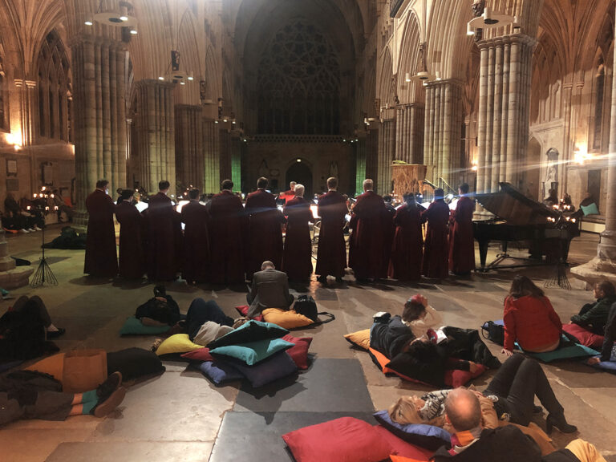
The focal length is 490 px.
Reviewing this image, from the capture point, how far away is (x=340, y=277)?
8727mm

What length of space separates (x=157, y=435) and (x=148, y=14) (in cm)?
1753

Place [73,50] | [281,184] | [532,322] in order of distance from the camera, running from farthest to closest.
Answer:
[281,184], [73,50], [532,322]

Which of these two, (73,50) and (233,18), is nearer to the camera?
(73,50)

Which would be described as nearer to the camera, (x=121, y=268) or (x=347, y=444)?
(x=347, y=444)

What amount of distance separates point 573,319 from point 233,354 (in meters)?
3.84

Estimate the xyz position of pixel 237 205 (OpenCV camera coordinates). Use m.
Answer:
(-1.21, -0.44, 8.44)

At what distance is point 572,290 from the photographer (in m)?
8.03

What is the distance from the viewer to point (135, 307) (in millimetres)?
6832

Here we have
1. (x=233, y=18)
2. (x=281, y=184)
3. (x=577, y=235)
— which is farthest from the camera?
(x=281, y=184)

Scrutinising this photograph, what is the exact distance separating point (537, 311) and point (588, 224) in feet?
54.8

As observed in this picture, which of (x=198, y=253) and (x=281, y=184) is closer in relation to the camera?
(x=198, y=253)

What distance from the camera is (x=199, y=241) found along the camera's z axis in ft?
27.7

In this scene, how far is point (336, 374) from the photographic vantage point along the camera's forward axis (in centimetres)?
463

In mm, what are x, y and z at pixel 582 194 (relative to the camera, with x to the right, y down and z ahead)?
(11381, -1512, 20234)

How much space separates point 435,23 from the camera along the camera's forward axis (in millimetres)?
17391

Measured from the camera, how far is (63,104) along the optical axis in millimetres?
25703

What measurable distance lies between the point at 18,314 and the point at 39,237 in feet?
37.1

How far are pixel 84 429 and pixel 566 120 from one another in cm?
2285

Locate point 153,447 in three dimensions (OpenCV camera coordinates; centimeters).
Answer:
(-106, 149, 335)

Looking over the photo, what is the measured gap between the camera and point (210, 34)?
26.5 meters

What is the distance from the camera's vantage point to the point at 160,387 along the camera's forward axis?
4324 mm

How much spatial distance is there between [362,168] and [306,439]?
3417cm
